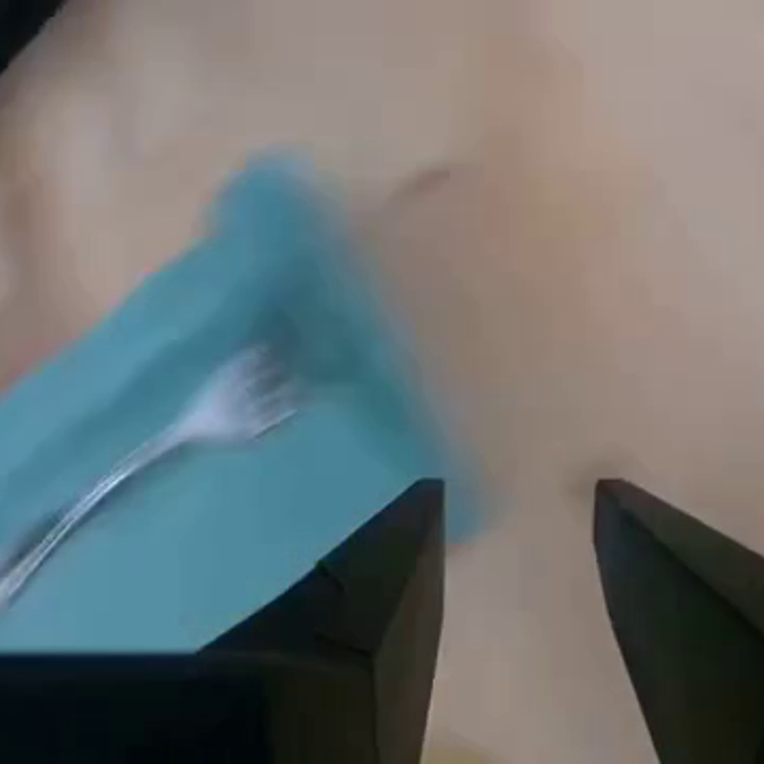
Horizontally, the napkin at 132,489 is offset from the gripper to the left.
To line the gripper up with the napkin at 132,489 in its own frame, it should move 11.3 centimetres to the left and 5.0 centimetres down.
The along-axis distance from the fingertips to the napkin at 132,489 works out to 9.5 centimetres.
